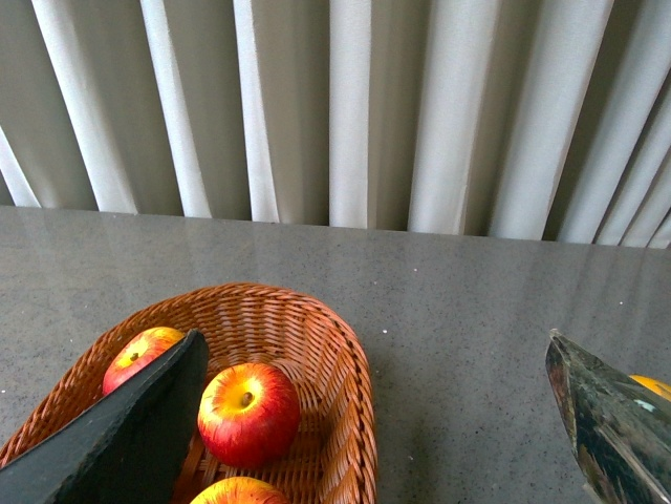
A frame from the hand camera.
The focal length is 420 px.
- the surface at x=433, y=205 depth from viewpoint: 64 cm
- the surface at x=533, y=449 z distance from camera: 34 cm
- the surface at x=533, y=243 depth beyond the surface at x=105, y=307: 14 cm
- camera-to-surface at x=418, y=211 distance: 66 cm
